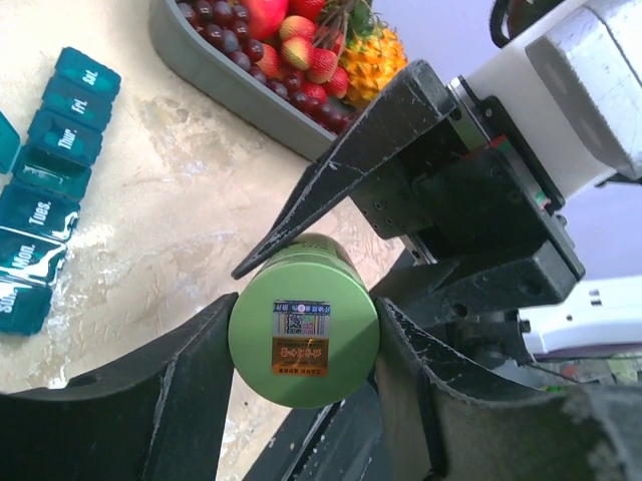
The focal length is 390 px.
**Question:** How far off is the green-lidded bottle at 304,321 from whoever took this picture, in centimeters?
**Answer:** 12.3 cm.

